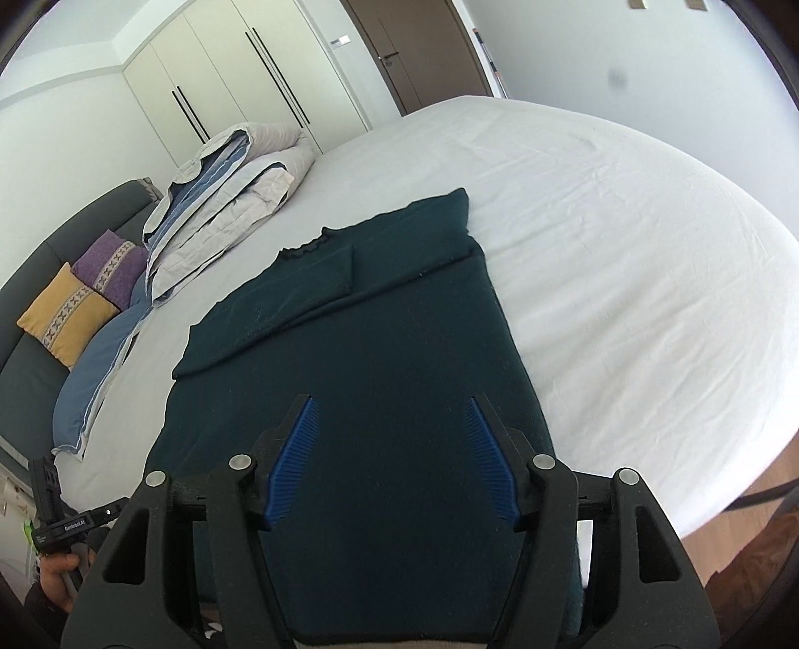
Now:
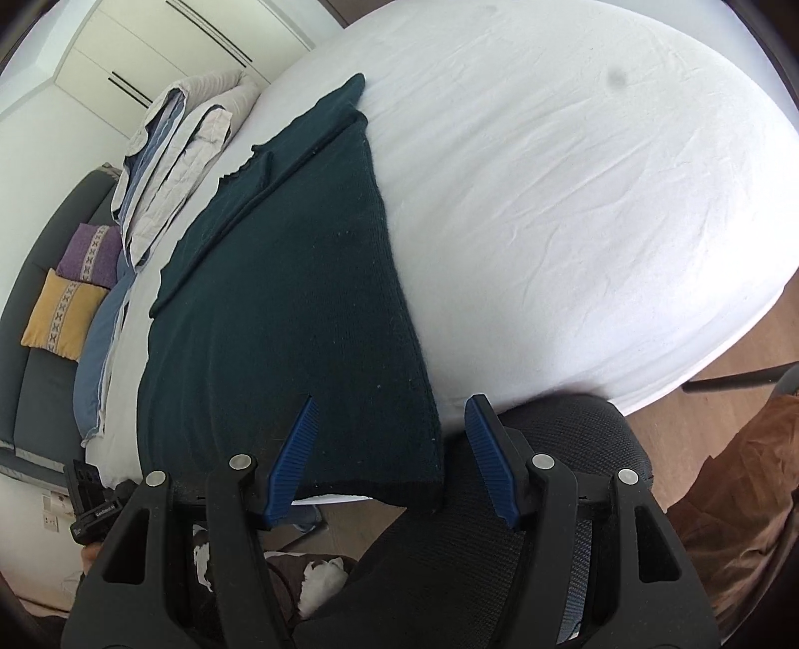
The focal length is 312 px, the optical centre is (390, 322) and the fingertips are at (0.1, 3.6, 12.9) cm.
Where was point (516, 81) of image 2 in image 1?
[640, 259]
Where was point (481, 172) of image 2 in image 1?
[630, 372]
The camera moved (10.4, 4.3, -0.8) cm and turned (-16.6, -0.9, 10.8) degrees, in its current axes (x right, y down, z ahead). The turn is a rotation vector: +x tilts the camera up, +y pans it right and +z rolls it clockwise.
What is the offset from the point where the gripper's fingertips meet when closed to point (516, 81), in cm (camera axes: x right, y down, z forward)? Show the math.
Same point in image 1: (640, 259)
Lens distortion: too large to triangulate
Depth by eye ≈ 17.9 cm
Right of the camera ≈ 10.2 cm
Down from the camera ≈ -19.5 cm
From the fingertips = (right, down, depth) - fingertips = (10.2, -19.5, 17.9) - (0.1, 3.6, 12.9) = (10.1, -23.1, 5.0) cm
Would the fingertips close on that exact spot? no
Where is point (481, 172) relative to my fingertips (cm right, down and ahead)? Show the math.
Same point in image 1: (630, 372)
Lens distortion: too large to triangulate
Depth by eye ≈ 15.9 cm
Right of the camera ≈ 5.2 cm
Down from the camera ≈ -8.6 cm
From the fingertips = (right, down, depth) - fingertips = (5.2, -8.6, 15.9) - (0.1, 3.6, 12.9) = (5.1, -12.2, 3.0) cm
Would the fingertips close on that exact spot? no
